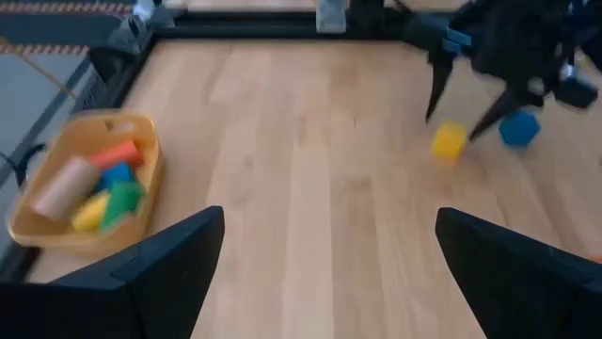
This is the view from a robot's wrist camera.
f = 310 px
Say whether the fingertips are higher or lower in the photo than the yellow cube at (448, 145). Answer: lower
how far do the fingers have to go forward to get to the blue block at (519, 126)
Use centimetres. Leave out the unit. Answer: 27.4
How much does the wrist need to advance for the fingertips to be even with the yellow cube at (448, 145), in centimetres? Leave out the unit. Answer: 26.4
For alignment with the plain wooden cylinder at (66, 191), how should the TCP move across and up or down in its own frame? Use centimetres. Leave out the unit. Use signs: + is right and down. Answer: (-23.7, 6.0)
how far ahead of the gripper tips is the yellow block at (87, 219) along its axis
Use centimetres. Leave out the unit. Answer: 16.4
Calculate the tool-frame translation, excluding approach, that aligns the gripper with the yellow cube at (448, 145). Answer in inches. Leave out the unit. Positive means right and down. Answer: (6.5, 1.6)
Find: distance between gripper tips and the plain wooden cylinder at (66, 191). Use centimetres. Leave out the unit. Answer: 29.6
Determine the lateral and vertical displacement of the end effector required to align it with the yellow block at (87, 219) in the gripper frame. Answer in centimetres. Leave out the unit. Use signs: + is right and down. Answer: (-22.2, 8.9)
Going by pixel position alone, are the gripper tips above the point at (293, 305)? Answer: yes
